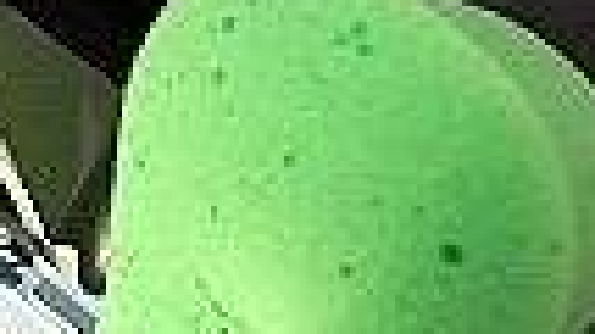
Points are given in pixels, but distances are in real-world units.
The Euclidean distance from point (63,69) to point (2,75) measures 2.3cm.
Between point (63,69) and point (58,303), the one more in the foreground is point (63,69).
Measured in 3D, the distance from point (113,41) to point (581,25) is 22.8cm.
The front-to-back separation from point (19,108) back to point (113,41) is 10.5cm.
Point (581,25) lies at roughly 18.2cm from the camera.
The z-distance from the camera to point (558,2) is 18.2cm.
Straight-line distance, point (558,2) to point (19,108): 19.9cm.
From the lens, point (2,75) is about 15.9cm away.
